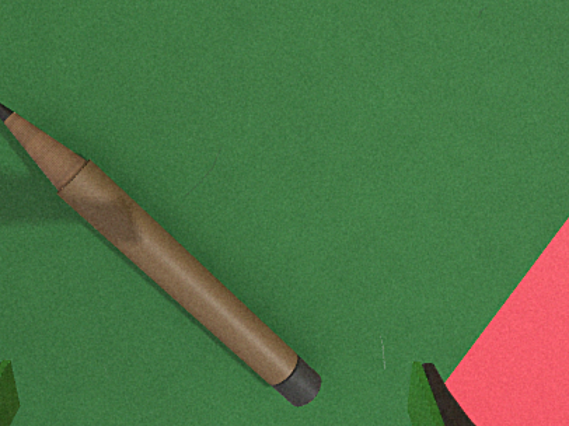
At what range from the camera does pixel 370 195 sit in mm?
187

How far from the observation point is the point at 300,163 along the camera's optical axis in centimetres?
18.2

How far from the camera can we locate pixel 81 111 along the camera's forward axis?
0.575 ft

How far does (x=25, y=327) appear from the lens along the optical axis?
209mm

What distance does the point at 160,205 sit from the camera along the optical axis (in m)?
0.188

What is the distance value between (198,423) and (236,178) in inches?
3.96

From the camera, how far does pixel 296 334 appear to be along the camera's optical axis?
0.689ft

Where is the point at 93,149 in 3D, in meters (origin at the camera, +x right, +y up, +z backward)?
(-0.055, 0.018, -0.180)

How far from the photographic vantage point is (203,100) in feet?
0.571

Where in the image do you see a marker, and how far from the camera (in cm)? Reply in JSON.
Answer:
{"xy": [164, 261], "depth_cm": 18.2}

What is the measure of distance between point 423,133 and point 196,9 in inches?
2.76

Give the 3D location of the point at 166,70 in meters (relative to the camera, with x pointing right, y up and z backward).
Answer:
(-0.032, 0.038, -0.170)

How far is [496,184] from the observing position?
0.186 meters
